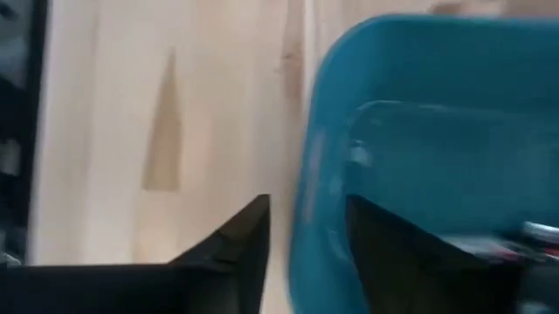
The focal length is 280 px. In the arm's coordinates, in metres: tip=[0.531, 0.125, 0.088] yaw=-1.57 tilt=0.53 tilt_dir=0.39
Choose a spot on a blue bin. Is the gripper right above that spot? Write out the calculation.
Blue bin: pixel (433, 130)
Where the gripper would land: (326, 200)
Offset right in the image ~ 0.071 m
Offset up in the image ~ 0.046 m
Image right, in the arm's axes = (cos(yaw), sin(yaw)) = (cos(-1.57), sin(-1.57)) = (0.001, -1.000)
Image up, in the arm's axes = (-sin(yaw), cos(yaw)) = (1.000, 0.001)
Move = offset right * image right + offset up * image up = 0.071 * (0.001, -1.000) + 0.046 * (1.000, 0.001) = (0.046, -0.071) m
New position = tip + move = (0.531, 0.125) + (0.046, -0.071) = (0.577, 0.054) m
Length of the move = sqrt(0.046**2 + (-0.071)**2) = 0.085 m
Lined up (within 0.02 m)? 0.085 >= 0.02, so no
